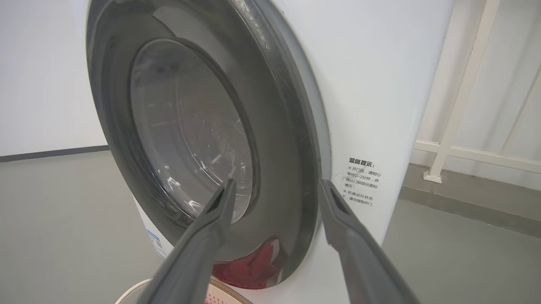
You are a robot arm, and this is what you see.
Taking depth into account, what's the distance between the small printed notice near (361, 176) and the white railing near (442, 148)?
770 mm.
